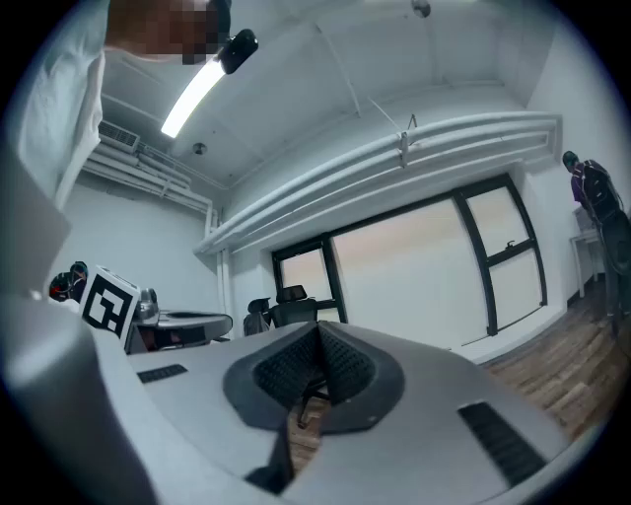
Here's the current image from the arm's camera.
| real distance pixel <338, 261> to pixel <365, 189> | 0.94 meters |
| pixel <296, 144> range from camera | 2.05 meters |
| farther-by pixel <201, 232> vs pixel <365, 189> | 0.73 meters |
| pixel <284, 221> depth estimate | 1.93 meters |
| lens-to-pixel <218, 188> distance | 2.55 meters |
